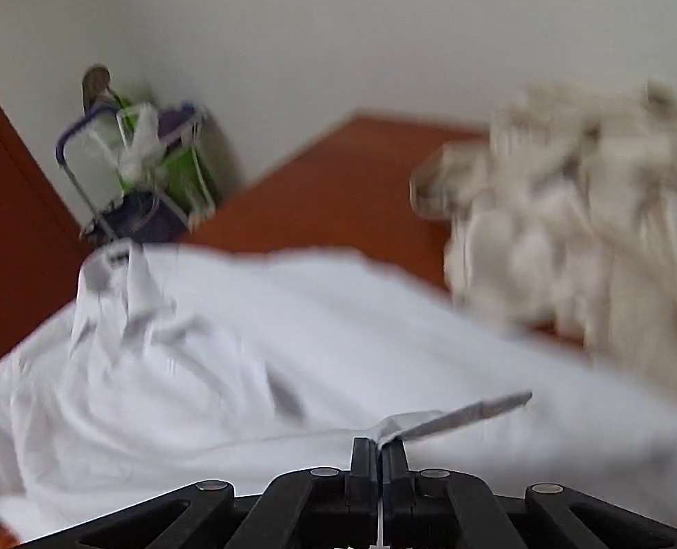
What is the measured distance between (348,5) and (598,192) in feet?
1.543

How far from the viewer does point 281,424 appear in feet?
1.193

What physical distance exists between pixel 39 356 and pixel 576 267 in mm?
656

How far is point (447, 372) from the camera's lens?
1.088 feet

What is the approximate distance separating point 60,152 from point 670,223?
4.985 ft

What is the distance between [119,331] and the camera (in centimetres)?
56.7

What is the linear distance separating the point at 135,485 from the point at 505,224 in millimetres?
372

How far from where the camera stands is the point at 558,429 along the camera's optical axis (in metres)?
0.259

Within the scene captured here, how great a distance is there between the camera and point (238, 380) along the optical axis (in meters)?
0.417

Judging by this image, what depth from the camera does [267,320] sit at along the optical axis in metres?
0.444

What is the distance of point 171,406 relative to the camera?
1.418ft

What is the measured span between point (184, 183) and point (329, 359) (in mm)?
1309

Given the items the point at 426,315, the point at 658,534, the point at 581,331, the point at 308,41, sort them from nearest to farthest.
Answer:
1. the point at 658,534
2. the point at 581,331
3. the point at 426,315
4. the point at 308,41

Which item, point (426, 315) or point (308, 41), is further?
point (308, 41)

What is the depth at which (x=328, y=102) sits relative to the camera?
34.66 inches

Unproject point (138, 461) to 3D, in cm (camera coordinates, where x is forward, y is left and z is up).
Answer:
(39.7, 17.4, -15.4)

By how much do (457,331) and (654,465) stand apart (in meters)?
0.174

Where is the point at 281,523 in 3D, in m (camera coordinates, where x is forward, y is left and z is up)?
(0.073, 0.009, -0.038)

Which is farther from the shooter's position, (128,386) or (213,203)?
(213,203)

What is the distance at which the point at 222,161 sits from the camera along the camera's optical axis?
1602mm

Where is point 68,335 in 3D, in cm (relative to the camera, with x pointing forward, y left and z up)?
(63.1, 36.9, -7.4)

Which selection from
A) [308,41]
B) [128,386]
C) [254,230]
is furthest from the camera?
[308,41]
